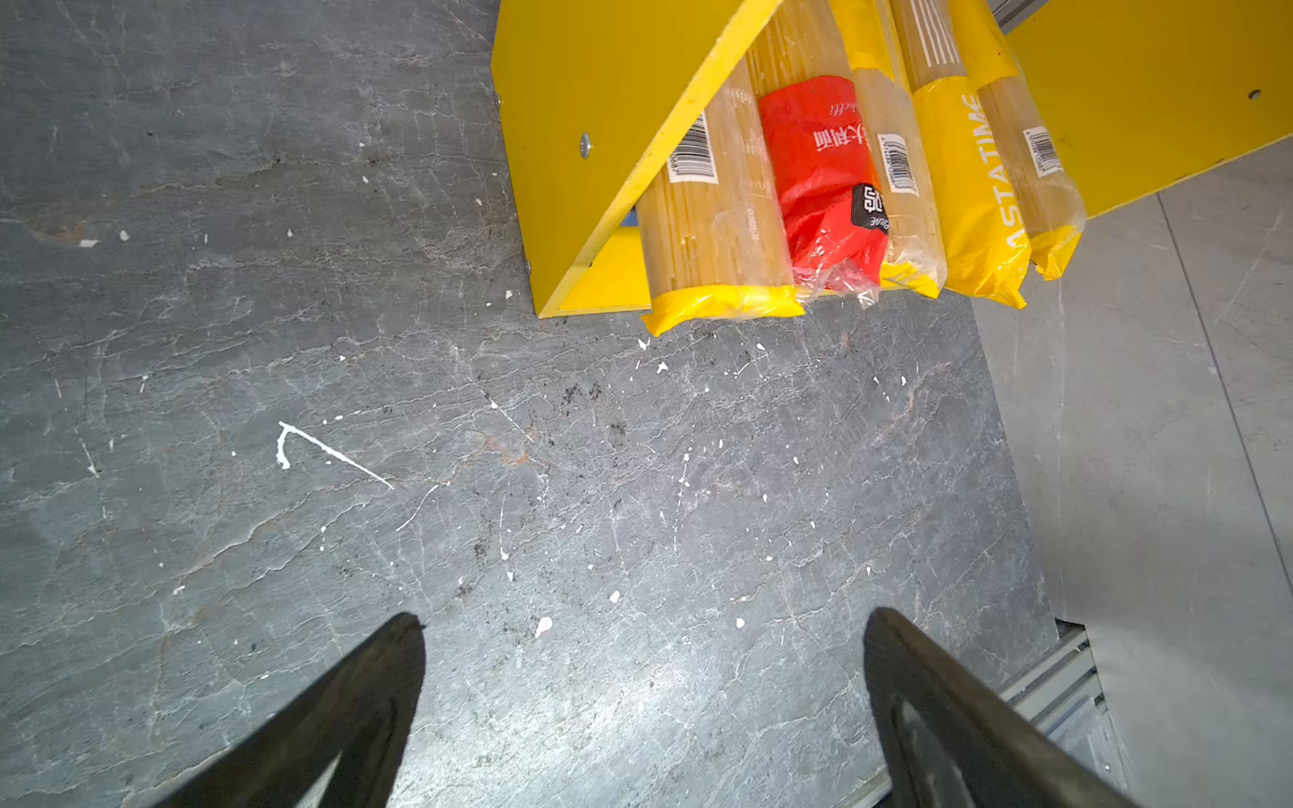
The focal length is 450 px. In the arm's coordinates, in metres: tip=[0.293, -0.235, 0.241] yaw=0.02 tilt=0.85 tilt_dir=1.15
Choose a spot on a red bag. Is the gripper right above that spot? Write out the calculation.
Red bag: at (826, 176)
Where the gripper would land: (486, 564)
Offset right in the image ~ 0.126 m
Offset up in the image ~ 0.183 m
Image right, in the arm's axes = (cos(yaw), sin(yaw)) = (cos(0.02), sin(0.02)) = (1.000, 0.020)
Image up, in the arm's axes = (-sin(yaw), cos(yaw)) = (-0.020, 1.000)
Move = offset right * image right + offset up * image up = 0.126 * (1.000, 0.020) + 0.183 * (-0.020, 1.000) = (0.122, 0.186) m
New position = tip + move = (0.293, -0.235) + (0.122, 0.186) = (0.415, -0.049) m
Distance to move = sqrt(0.122**2 + 0.186**2) = 0.222 m
Lined up (within 0.02 m)? 0.222 >= 0.02, so no
